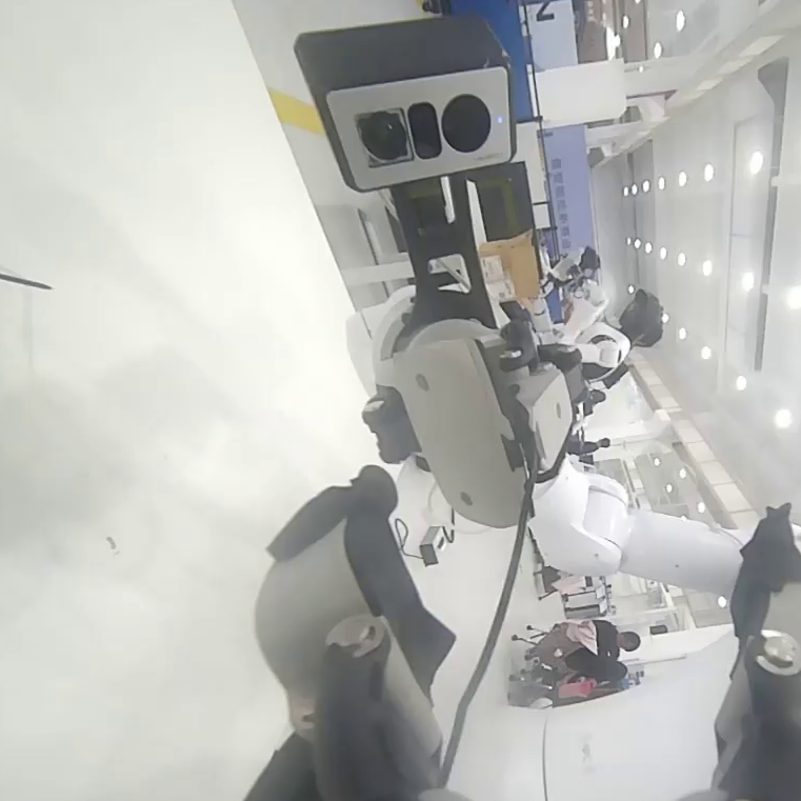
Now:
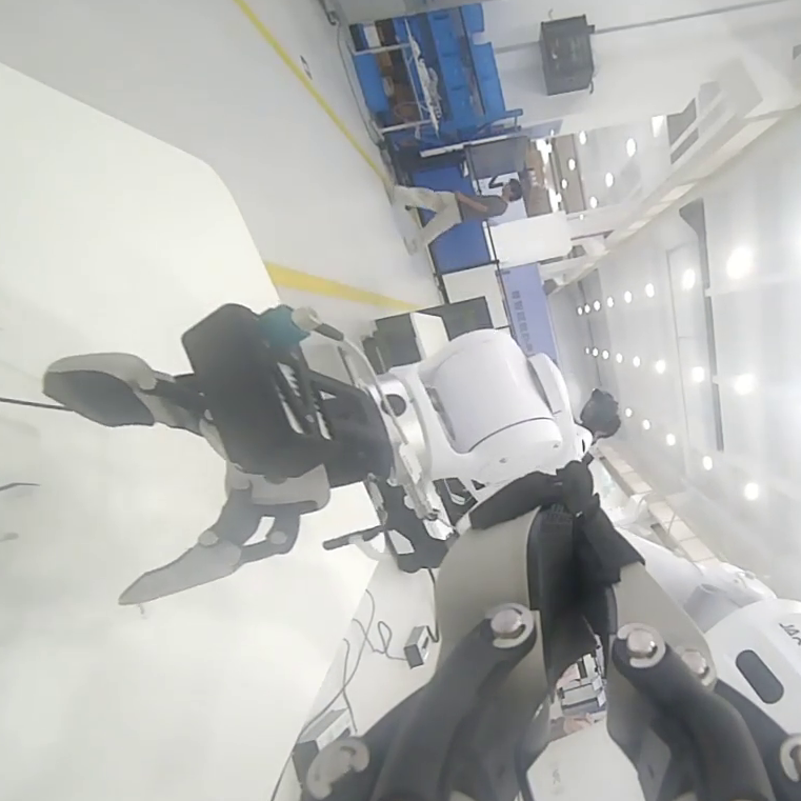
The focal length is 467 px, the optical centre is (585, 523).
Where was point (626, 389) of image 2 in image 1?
[666, 291]
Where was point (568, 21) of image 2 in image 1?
out of view
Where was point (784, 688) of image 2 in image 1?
out of view
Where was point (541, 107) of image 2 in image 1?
out of view
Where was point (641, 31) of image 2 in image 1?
out of view
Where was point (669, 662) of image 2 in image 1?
moved
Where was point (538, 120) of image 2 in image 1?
out of view
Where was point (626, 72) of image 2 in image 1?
out of view
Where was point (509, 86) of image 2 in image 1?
out of view
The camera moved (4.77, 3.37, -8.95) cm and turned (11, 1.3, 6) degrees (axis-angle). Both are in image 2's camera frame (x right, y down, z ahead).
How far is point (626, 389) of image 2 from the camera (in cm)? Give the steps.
Same point in image 1: (666, 291)
Lens distortion: small
Corrected for the turn = (666, 291) rotated by (-11, -1.3, -6) degrees = (631, 389)
Parallax in x = 631 − 626 = 5 px, too small to triangulate
Estimated depth ≈ 735.6 cm
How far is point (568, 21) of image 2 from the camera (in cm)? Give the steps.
Same point in image 1: out of view, so can't triangulate
Estimated depth ≈ 433.9 cm
